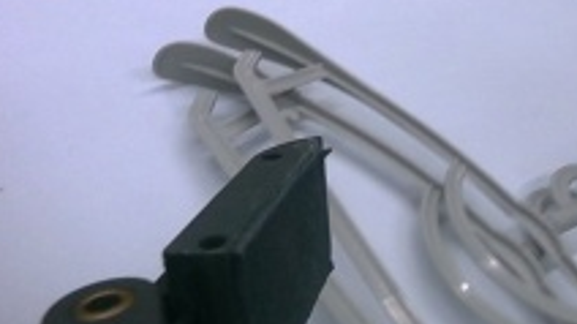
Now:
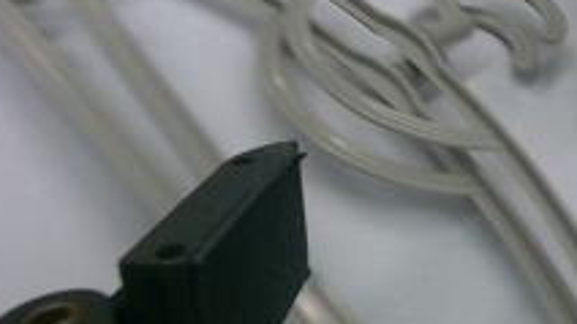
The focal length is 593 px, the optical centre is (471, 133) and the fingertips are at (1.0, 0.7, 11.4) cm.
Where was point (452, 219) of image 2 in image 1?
out of view
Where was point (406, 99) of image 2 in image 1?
[535, 275]
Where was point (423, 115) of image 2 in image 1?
[547, 291]
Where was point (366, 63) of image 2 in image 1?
[502, 241]
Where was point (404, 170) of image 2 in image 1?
out of view
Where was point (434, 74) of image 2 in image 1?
[554, 252]
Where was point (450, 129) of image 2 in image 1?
[574, 310]
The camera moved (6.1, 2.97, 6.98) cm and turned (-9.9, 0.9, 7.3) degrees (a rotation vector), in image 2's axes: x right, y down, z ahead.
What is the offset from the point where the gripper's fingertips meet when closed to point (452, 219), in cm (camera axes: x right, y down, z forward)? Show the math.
Same point in image 1: out of view, so can't triangulate
Depth by eye ~ 22.8 cm
Right of the camera = (x - centre x) * depth / focal length = (452 - 471) * 22.8 / 593 = -0.7 cm
Down from the camera = (y - centre y) * depth / focal length = (219 - 133) * 22.8 / 593 = 3.3 cm
Offset = (right, down, depth) - fingertips = (-0.7, 3.3, 22.8) - (1.0, 0.7, 11.4) = (-1.7, 2.6, 11.4) cm
Would closing now pinch that exact spot? no
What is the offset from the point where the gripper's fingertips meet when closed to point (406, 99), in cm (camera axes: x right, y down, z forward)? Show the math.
Same point in image 1: (535, 275)
Lens distortion: small
Corrected for the turn = (535, 275) rotated by (9.9, -0.9, -7.3) degrees = (535, 162)
Shift in x = 535 - 406 = 129 px
Pixels from centre = 535 - 471 = 64 px
Depth = (focal length * move right - pixels from centre * move ahead) / shift = (593 * 6.1 - 64 * 6.98) / 129 = (3617.3 - 446.72) / 129 = 3170.58 / 129 = 24.6 cm
Right of the camera = (x - centre x) * depth / focal length = (406 - 471) * 24.6 / 593 = -2.7 cm
Down from the camera = (y - centre y) * depth / focal length = (99 - 133) * 24.6 / 593 = -1.4 cm
Offset = (right, down, depth) - fingertips = (-2.7, -1.4, 24.6) - (1.0, 0.7, 11.4) = (-3.7, -2.1, 13.2) cm
Would closing now pinch that exact spot? no
